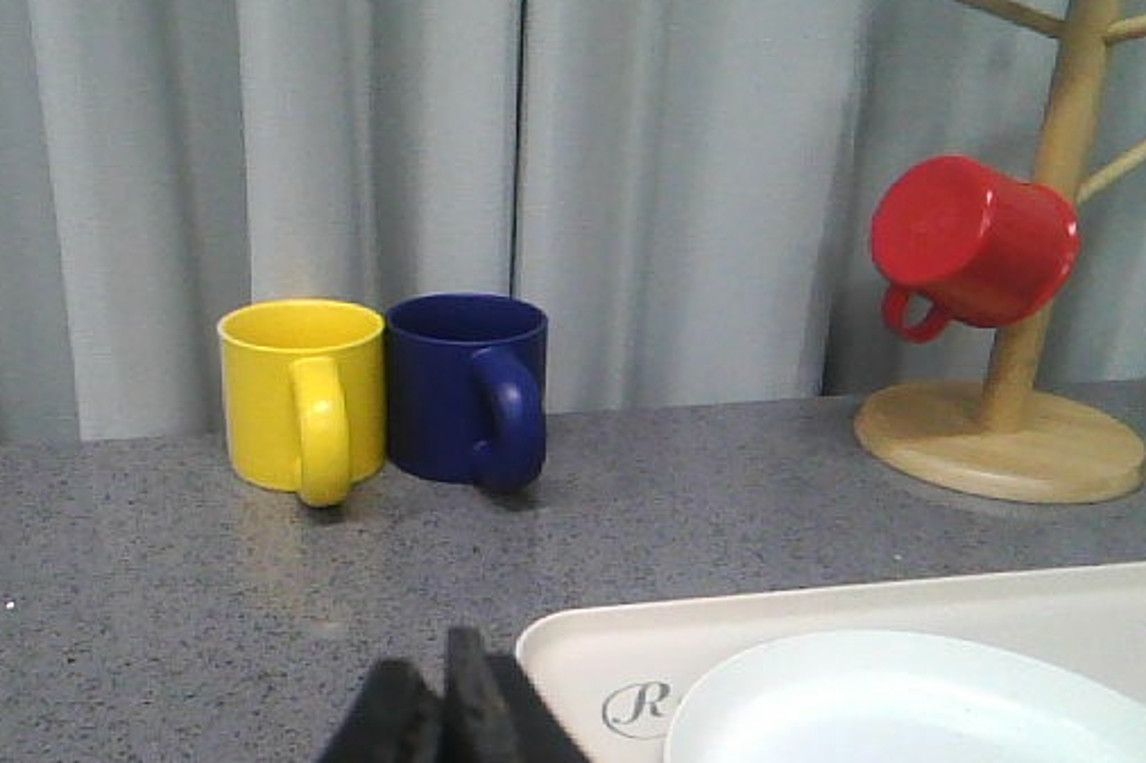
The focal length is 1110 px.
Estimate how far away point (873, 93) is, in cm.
63.5
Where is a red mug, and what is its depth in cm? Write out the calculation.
Location: (972, 238)
Edge pixels: (960, 158), (990, 327)
Size in the image = √((990 - 960)² + (327 - 158)²) = 172 px
Real size ≈ 8.7 cm
Depth = focal length · real size / size in the image = 1110 · 8.7 / 172 = 56.1 cm
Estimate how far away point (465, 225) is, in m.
0.63
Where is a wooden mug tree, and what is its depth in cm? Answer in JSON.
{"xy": [997, 438], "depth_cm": 62.2}
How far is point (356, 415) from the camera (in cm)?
57.7
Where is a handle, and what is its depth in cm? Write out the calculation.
Location: (325, 465)
Edge pixels: (318, 358), (324, 505)
Size in the image = √((324 - 318)² + (505 - 358)²) = 147 px
Real size ≈ 7.3 cm
Depth = focal length · real size / size in the image = 1110 · 7.3 / 147 = 55.1 cm
